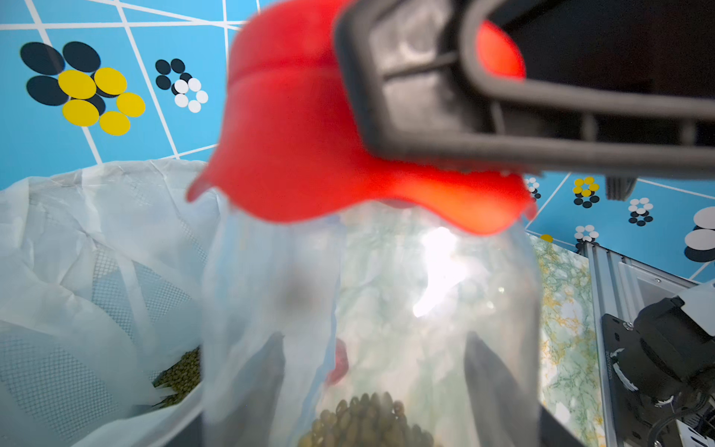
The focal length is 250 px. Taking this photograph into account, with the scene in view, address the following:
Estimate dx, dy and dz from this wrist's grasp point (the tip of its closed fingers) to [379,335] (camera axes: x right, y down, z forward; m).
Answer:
(0.003, -0.010, -0.008)

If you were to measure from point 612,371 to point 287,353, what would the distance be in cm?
54.2

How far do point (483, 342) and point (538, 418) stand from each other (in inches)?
1.19

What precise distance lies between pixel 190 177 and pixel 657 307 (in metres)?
0.599

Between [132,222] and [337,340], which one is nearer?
[337,340]

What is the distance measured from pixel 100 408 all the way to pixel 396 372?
350 millimetres

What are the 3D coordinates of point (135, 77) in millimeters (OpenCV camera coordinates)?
(-346, -182, 368)

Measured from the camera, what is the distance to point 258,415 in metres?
0.078

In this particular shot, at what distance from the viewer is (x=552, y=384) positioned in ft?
1.227

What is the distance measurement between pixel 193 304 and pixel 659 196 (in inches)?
34.87

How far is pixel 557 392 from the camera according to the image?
1.202 ft

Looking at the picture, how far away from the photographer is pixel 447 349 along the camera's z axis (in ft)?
0.285

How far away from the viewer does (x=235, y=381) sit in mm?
73

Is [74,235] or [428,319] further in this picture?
[74,235]

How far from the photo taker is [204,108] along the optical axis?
1.506ft

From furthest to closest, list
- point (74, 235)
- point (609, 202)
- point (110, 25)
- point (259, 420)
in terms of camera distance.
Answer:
point (609, 202) > point (110, 25) > point (74, 235) > point (259, 420)

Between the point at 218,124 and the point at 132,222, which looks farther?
the point at 218,124

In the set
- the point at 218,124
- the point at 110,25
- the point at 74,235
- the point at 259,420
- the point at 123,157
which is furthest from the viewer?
the point at 218,124

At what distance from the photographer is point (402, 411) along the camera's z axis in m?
0.066

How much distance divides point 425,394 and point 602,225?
76.8 centimetres

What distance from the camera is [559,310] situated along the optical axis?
0.473 metres

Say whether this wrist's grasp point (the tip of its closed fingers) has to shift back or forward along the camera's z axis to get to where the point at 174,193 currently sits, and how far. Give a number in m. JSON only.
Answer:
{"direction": "forward", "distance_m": 0.148}

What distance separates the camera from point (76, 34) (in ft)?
1.020

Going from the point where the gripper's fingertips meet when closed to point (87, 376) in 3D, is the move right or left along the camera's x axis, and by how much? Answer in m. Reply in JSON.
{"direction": "left", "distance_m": 0.268}

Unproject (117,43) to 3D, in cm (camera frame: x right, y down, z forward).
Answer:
(-34.5, -21.2, 34.0)

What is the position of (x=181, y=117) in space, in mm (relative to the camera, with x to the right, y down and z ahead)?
(-329, -151, 436)

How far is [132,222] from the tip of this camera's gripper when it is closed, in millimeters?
272
